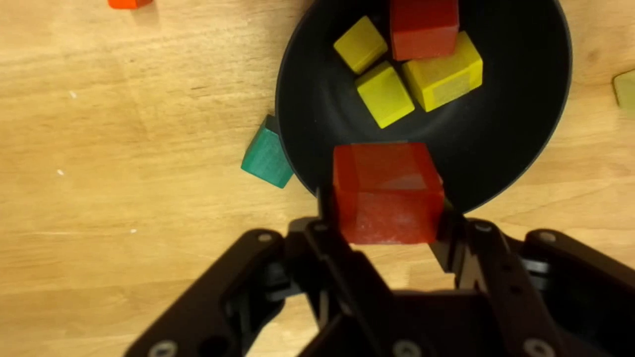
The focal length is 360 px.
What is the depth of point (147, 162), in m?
0.30
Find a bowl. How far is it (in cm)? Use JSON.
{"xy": [521, 118], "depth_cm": 24.0}
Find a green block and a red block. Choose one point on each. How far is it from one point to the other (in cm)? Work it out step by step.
Green block: at (268, 153), depth ≈ 26.8 cm
Red block: at (391, 193), depth ≈ 14.0 cm
Gap in the image plane ≈ 7.0 cm
Depth gap = 26.8 - 14.0 = 12.8 cm
Total distance = sqrt(gap in the image plane^2 + depth gap^2) = sqrt(7.0^2 + 12.8^2) = 14.6 cm
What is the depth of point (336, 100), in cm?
27.4
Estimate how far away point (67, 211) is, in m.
0.32
